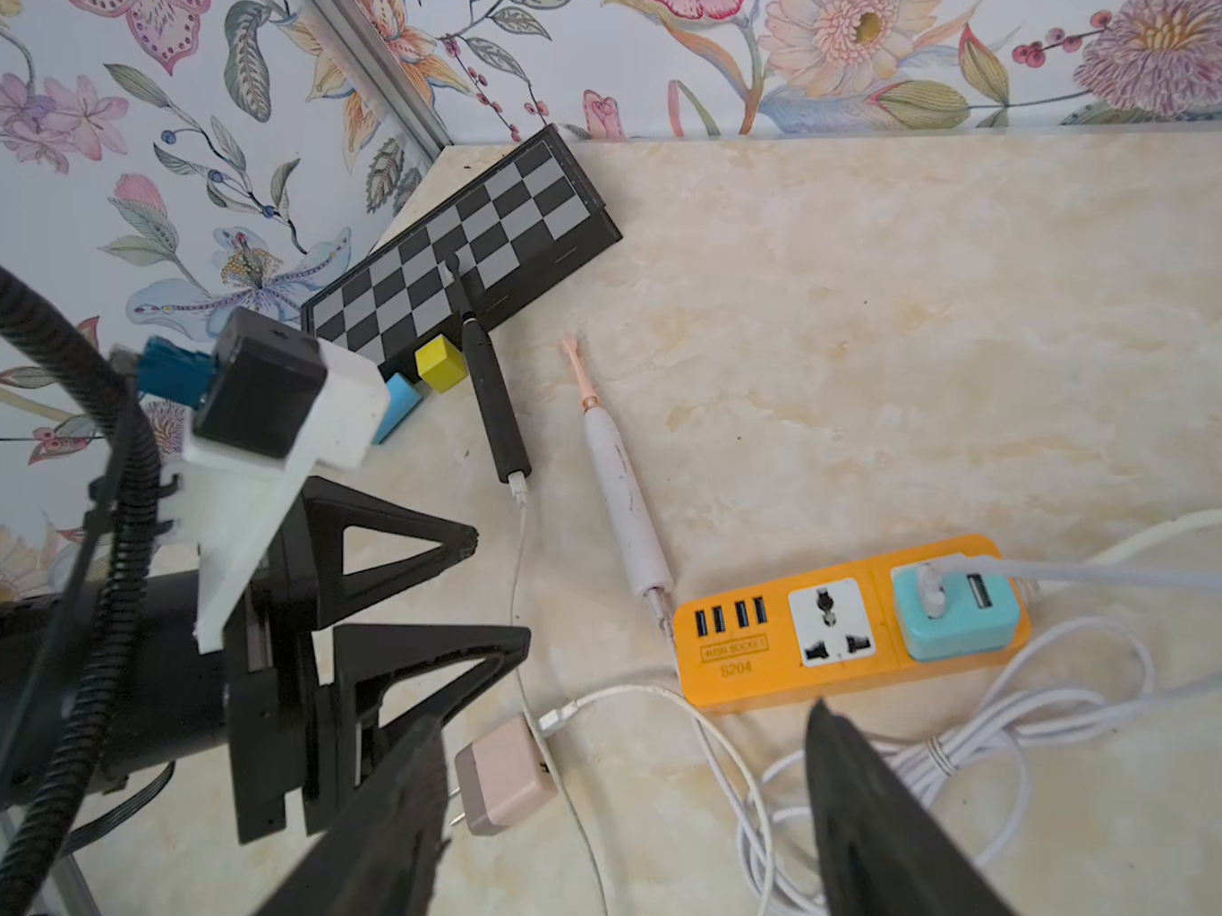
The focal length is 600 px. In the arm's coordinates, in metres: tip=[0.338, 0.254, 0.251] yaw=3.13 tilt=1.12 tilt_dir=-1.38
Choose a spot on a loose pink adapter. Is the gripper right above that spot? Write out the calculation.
Loose pink adapter: pixel (502, 784)
Where the gripper would land: (833, 835)
Gap right in the image: about -0.167 m
Gap up in the image: about 0.023 m
Image right, in the arm's axes = (cos(yaw), sin(yaw)) = (cos(3.13), sin(3.13)) = (-1.000, 0.012)
Image up, in the arm's axes = (-sin(yaw), cos(yaw)) = (-0.012, -1.000)
Move = gap right * image right + gap up * image up = -0.167 * (-1.000, 0.012) + 0.023 * (-0.012, -1.000) = (0.167, -0.025) m
Goal = tip + move = (0.338, 0.254) + (0.167, -0.025) = (0.505, 0.229) m
Distance to move = sqrt(0.167^2 + (-0.025)^2) = 0.169 m
Lined up (within 0.02 m)? 0.169 >= 0.02, so no
